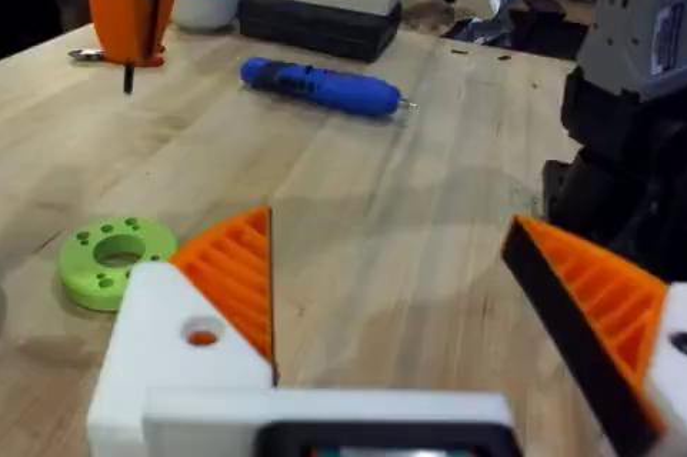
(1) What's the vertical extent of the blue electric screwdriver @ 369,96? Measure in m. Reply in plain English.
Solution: In this pose, the height of the blue electric screwdriver @ 369,96 is 0.040 m.
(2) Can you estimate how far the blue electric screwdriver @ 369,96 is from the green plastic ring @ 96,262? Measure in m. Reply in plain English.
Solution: The real-world distance between the green plastic ring @ 96,262 and the blue electric screwdriver @ 369,96 is approximately 0.374 m.
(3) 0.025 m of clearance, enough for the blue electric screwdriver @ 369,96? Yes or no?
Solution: No
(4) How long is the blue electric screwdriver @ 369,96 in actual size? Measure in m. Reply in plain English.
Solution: At its longest, the blue electric screwdriver @ 369,96 measures roughly 0.225 m.
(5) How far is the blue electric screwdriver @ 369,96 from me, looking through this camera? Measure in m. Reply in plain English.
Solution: From the viewpoint of this photo, the blue electric screwdriver @ 369,96 is 0.613 m away.
